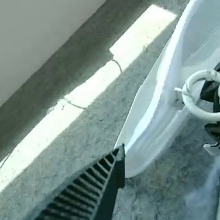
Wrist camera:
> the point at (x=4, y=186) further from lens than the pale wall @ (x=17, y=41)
No.
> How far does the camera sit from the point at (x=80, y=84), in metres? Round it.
Roughly 0.43 metres.
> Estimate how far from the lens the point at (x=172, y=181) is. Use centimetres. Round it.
Roughly 27 centimetres.
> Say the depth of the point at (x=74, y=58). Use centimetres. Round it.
Roughly 48 centimetres.
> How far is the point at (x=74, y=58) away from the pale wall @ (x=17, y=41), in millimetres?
Roughly 99 millimetres.
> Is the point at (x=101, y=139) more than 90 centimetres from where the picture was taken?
No.
